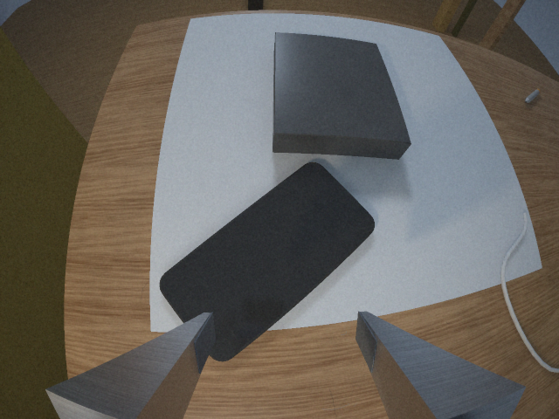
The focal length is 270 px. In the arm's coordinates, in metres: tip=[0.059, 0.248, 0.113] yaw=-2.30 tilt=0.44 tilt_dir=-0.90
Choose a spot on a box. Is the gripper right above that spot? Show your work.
Box: pixel (334, 99)
Where the gripper would land: (278, 322)
Gap right in the image ≈ 0.049 m
Gap up in the image ≈ 0.178 m
Image right, in the arm's axes = (cos(yaw), sin(yaw)) = (cos(-2.30), sin(-2.30)) = (-0.666, -0.746)
Image up, in the arm's axes = (-sin(yaw), cos(yaw)) = (0.746, -0.666)
Move = gap right * image right + gap up * image up = 0.049 * (-0.666, -0.746) + 0.178 * (0.746, -0.666) = (0.100, -0.155) m
New position = tip + move = (0.059, 0.248) + (0.100, -0.155) = (0.159, 0.093) m
Length of the move = sqrt(0.100^2 + (-0.155)^2) = 0.184 m
Lined up (within 0.02 m)? 0.184 >= 0.02, so no
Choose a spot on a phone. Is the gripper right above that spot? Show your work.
Phone: pixel (268, 257)
Where the gripper would land: (278, 322)
Gap right in the image ≈ -0.007 m
Gap up in the image ≈ 0.046 m
Image right, in the arm's axes = (cos(yaw), sin(yaw)) = (cos(-2.30), sin(-2.30)) = (-0.666, -0.746)
Image up, in the arm's axes = (-sin(yaw), cos(yaw)) = (0.746, -0.666)
Move = gap right * image right + gap up * image up = -0.007 * (-0.666, -0.746) + 0.046 * (0.746, -0.666) = (0.039, -0.025) m
New position = tip + move = (0.059, 0.248) + (0.039, -0.025) = (0.098, 0.223) m
Length of the move = sqrt(0.039^2 + (-0.025)^2) = 0.046 m
Lined up (within 0.02 m)? 0.046 >= 0.02, so no
